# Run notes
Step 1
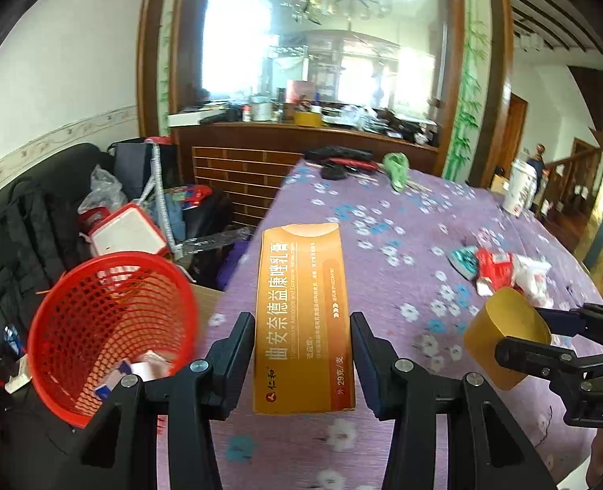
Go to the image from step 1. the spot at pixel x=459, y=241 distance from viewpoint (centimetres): 39.9
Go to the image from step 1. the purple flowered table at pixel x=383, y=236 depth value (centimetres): 38.8
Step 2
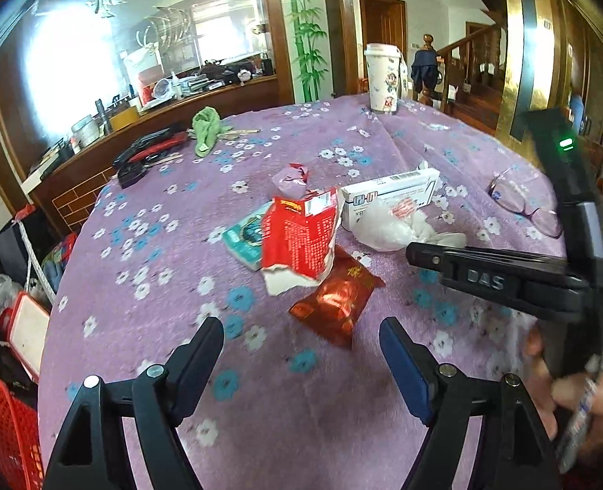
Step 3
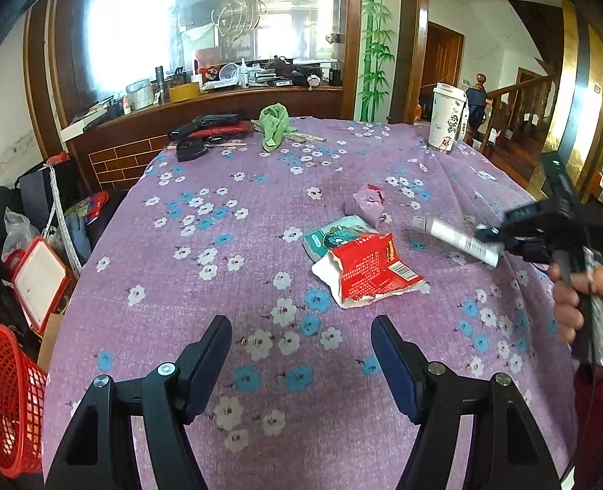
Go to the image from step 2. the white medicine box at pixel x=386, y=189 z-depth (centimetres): 22.3
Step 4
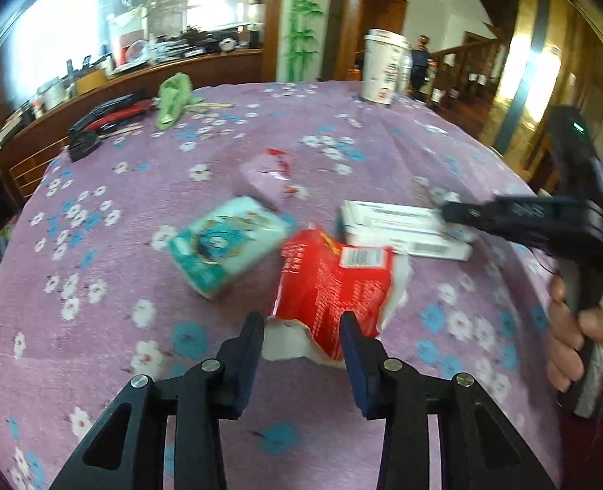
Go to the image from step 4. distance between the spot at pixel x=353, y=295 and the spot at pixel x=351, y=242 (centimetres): 6.0
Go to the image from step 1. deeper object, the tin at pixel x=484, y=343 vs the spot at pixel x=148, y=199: spot at pixel x=148, y=199
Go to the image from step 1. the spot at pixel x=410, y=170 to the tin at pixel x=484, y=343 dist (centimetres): 76.2
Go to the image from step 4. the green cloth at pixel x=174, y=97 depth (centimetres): 34.6
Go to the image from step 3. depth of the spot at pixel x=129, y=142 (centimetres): 71.4
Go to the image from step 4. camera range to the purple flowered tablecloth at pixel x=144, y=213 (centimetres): 19.8
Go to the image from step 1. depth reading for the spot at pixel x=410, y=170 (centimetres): 75.5
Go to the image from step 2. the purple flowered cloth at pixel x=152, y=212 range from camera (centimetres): 32.0
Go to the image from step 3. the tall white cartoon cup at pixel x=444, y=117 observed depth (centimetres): 47.8
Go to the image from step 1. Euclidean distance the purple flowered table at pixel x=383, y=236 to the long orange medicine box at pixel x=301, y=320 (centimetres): 31.1
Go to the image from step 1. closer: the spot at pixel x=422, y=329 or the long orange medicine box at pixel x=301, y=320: long orange medicine box at pixel x=301, y=320
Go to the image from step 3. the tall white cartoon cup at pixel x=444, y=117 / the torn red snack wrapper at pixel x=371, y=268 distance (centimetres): 51.6
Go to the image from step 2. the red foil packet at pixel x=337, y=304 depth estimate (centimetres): 15.8
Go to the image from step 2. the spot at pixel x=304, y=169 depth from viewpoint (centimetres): 27.9
